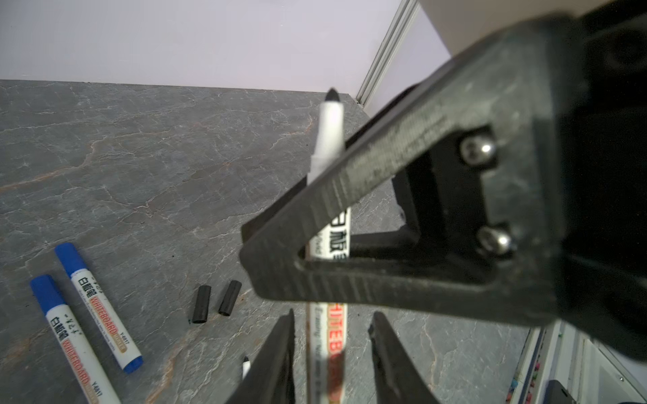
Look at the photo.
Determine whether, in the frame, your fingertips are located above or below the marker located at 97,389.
In the frame, the fingertips are above the marker located at 97,389.
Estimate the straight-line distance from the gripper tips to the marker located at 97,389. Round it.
22 centimeters away.
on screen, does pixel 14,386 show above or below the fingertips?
In the camera image, pixel 14,386 is below the fingertips.
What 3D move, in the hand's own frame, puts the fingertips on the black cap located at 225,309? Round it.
In the tool frame, the offset from the fingertips to the black cap located at 225,309 is 11 centimeters left, 12 centimeters down and 11 centimeters forward.
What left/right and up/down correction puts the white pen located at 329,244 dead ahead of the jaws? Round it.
It needs 0 centimeters right and 5 centimeters up.
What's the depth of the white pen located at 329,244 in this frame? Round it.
The white pen located at 329,244 sits about 7 centimeters away.
